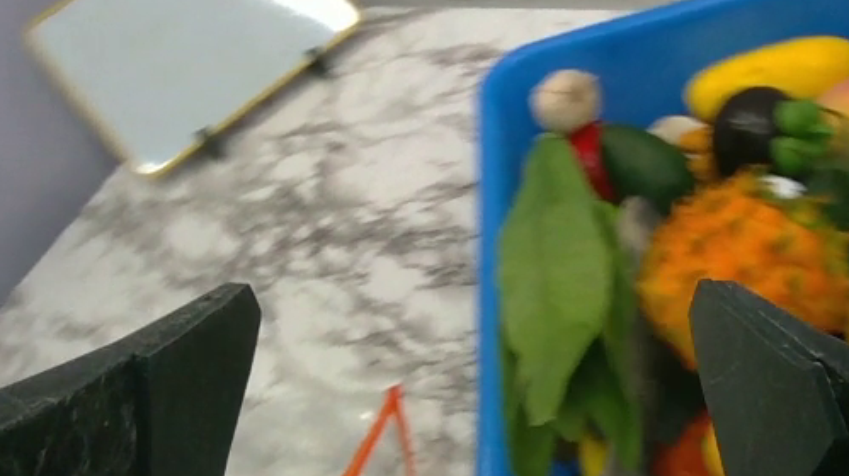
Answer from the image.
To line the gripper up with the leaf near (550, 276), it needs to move 0.03m to the right.
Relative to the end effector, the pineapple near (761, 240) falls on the right.
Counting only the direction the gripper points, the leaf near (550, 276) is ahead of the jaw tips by 0.13m.
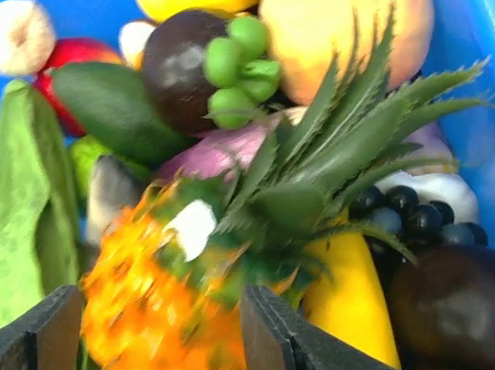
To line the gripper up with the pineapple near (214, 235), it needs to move 0.02m to the right.
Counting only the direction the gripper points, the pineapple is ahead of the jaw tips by 0.03m.
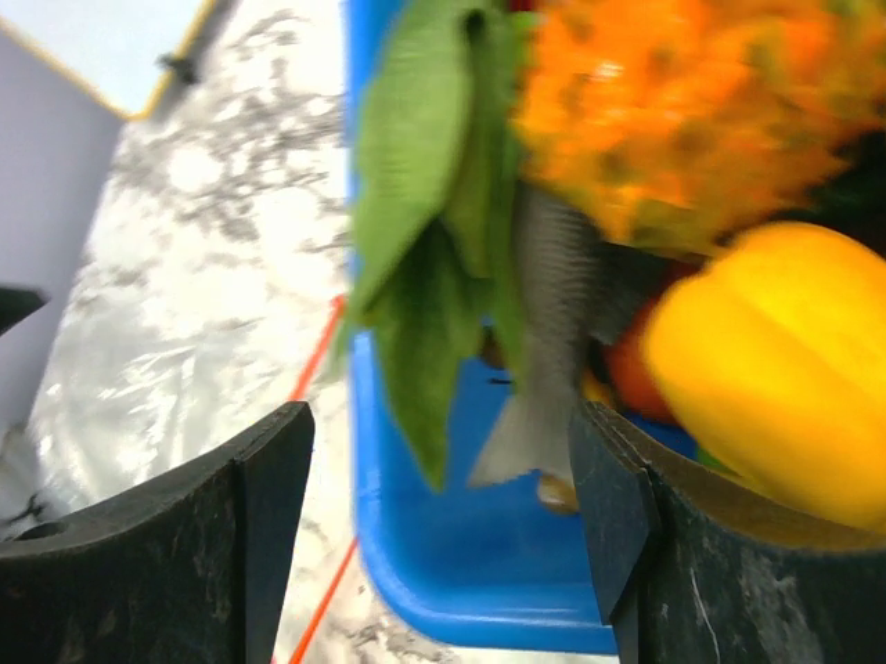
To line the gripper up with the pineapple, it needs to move 0.06m to the right.
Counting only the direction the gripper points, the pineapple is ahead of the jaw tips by 0.05m.
